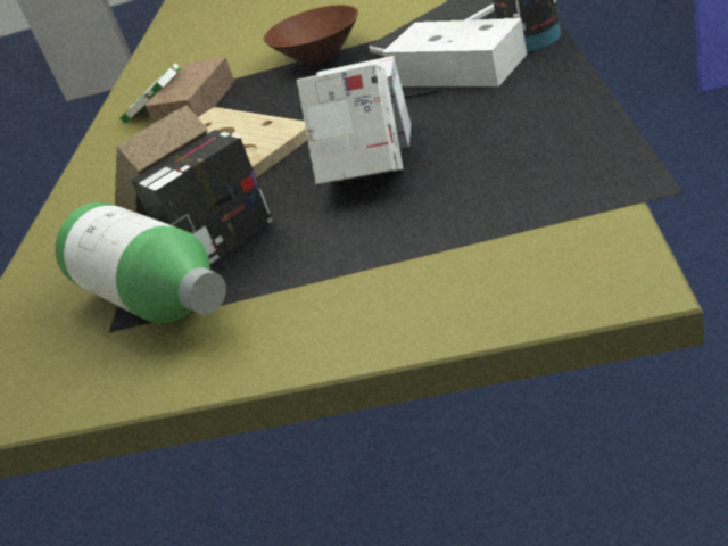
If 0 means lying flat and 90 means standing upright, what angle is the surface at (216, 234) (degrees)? 90
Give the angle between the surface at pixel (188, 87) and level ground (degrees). 0
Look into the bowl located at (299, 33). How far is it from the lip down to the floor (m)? 0.04
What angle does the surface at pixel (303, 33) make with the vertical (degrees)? 43
